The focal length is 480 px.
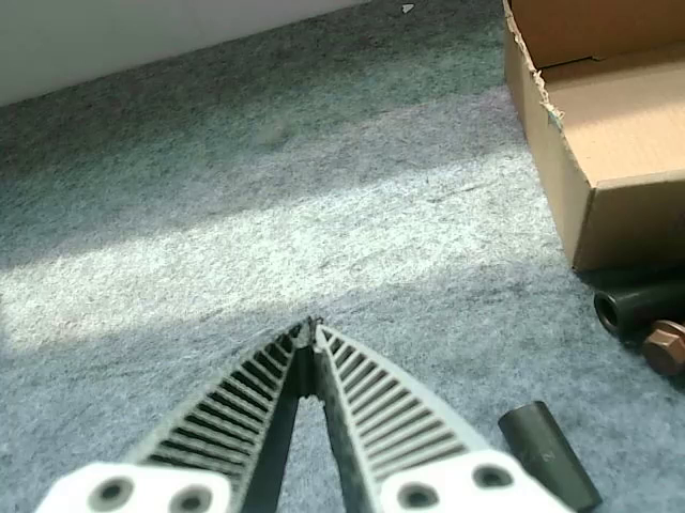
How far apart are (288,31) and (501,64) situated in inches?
7.33

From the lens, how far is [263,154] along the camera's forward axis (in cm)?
31.1

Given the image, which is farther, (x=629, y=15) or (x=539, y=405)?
(x=629, y=15)

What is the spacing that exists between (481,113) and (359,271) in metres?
0.127

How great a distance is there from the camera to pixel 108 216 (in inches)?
12.17

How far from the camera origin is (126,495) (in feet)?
0.234

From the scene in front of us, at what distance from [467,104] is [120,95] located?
0.286 metres

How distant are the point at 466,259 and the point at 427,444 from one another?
0.495ft

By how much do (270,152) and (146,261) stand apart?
0.102 m

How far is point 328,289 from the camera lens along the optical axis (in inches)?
9.21

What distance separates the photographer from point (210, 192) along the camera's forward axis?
0.984 feet

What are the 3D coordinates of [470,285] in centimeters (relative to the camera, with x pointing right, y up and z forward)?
(5.7, -1.3, 21.6)

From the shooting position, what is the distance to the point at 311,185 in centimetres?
28.2

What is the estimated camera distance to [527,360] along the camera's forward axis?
19.0 centimetres

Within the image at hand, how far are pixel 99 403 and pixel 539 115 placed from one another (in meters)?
0.242

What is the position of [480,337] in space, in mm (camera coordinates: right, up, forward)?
(57, -33, 200)

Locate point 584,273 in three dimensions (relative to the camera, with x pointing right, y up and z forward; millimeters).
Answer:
(103, -7, 207)

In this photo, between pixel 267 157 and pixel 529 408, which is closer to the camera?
pixel 529 408

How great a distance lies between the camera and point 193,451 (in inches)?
3.33

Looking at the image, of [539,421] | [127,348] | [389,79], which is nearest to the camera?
[539,421]

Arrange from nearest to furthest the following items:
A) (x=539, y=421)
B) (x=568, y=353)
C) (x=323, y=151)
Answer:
(x=539, y=421) < (x=568, y=353) < (x=323, y=151)

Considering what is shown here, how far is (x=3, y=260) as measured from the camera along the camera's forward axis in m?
0.308

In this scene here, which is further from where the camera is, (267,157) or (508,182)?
(267,157)
